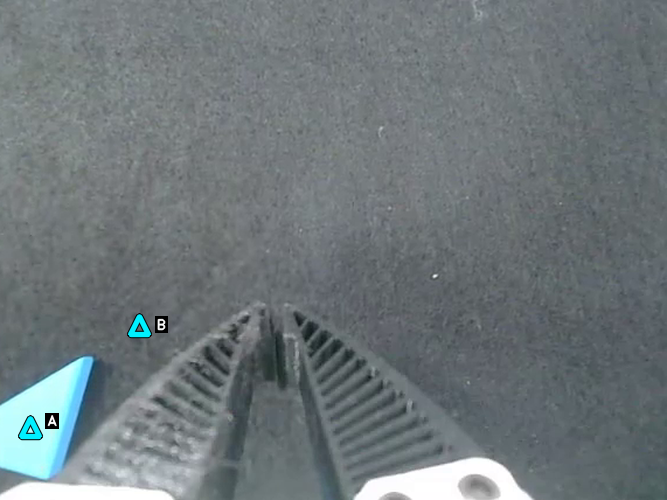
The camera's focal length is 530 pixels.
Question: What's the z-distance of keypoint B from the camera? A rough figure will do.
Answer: 155 millimeters

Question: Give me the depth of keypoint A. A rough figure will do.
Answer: 145 millimeters

